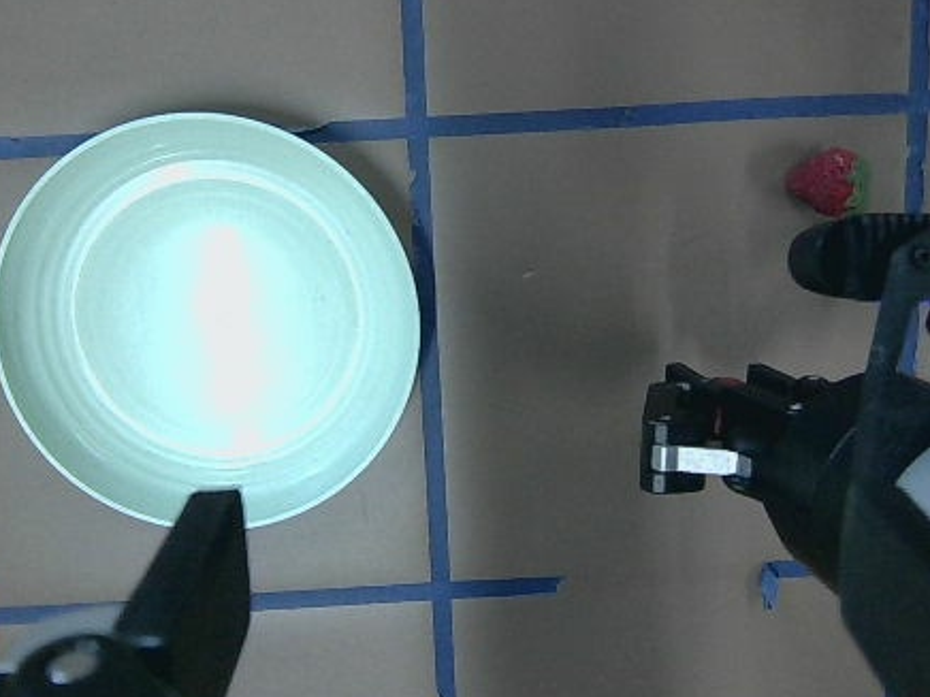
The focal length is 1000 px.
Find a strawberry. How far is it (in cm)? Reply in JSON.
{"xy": [830, 180], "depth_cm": 45.2}
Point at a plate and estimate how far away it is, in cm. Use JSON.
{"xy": [205, 320], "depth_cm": 47.8}
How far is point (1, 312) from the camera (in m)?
0.459
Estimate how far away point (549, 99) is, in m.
0.468
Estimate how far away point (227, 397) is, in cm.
48.5
